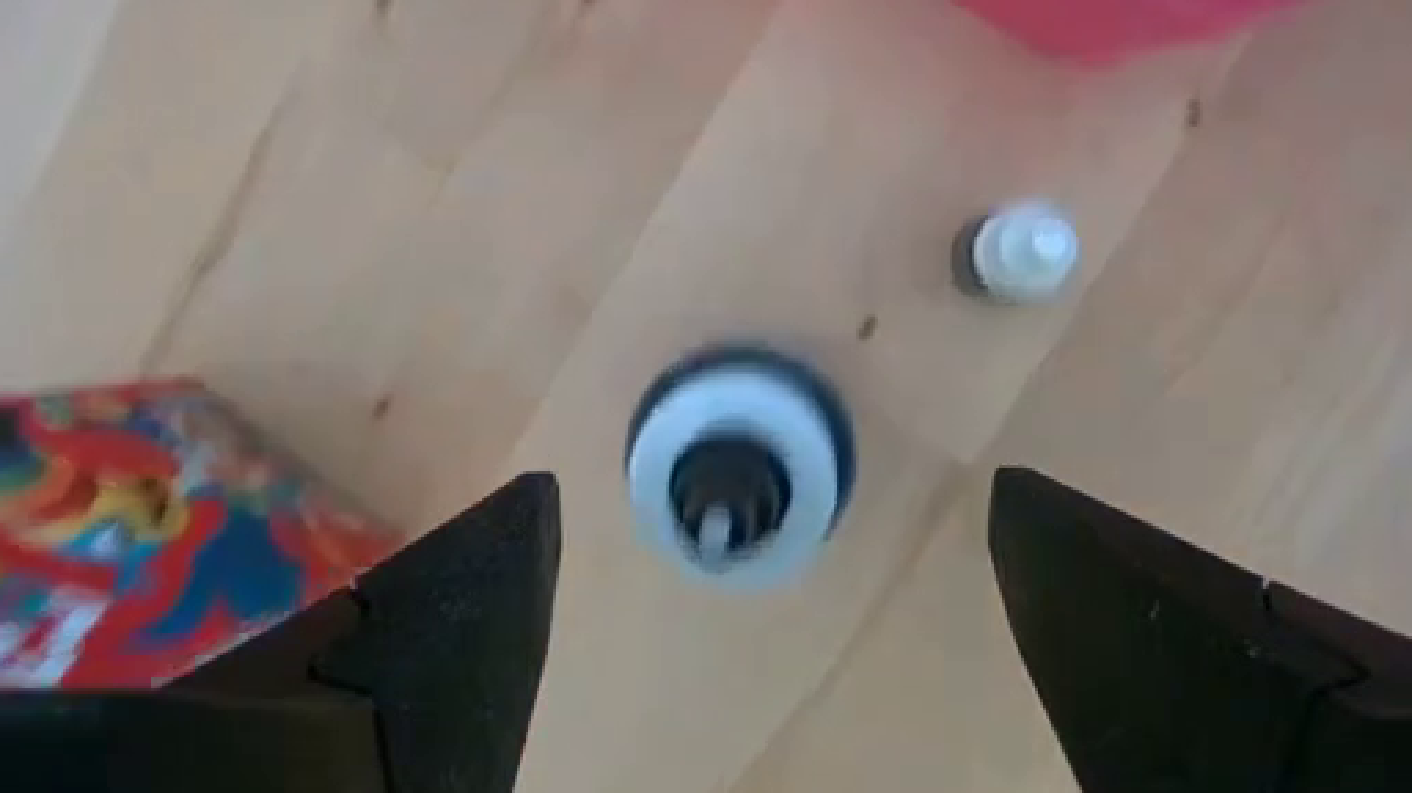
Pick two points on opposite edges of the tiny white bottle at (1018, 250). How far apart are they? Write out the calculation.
Physical span ≈ 1.8 cm
Opposite edges: (1018, 205), (1018, 301)
Span in the image = 301 - 205 = 96 px
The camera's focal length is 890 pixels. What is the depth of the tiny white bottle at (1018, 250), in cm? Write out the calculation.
Depth = focal length · physical span / span in the image = 890 · 1.8 / 96 = 16.7 cm
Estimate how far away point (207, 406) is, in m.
0.213
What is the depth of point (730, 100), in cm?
20.5
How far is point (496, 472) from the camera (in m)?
0.214
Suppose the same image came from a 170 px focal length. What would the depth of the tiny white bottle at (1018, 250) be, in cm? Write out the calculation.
Depth = focal length · physical span / span in the image = 170 · 1.8 / 96 = 3.2 cm
